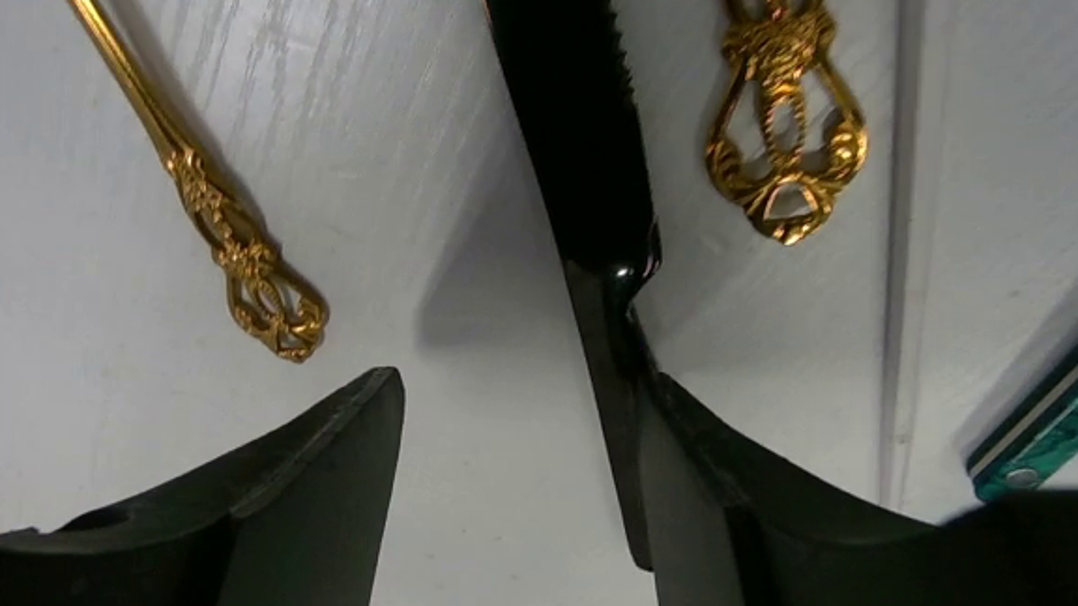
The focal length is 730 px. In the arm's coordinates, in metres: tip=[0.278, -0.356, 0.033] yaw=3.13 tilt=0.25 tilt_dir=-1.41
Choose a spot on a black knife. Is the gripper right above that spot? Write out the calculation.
Black knife: pixel (551, 86)
Spot straight below the gripper: (519, 353)
Gap right in the image ≈ 0.006 m
Gap up in the image ≈ 0.061 m
Image right, in the arm's axes = (cos(yaw), sin(yaw)) = (cos(3.13), sin(3.13)) = (-1.000, 0.012)
Image up, in the arm's axes = (-sin(yaw), cos(yaw)) = (-0.012, -1.000)
Move = gap right × image right + gap up × image up = 0.006 × (-1.000, 0.012) + 0.061 × (-0.012, -1.000) = (-0.007, -0.061) m
New position = tip + move = (0.278, -0.356) + (-0.007, -0.061) = (0.271, -0.417) m
Length of the move = √((-0.007)² + (-0.061)²) = 0.061 m
Lined up (within 0.02 m)? 0.061 ≥ 0.02, so no
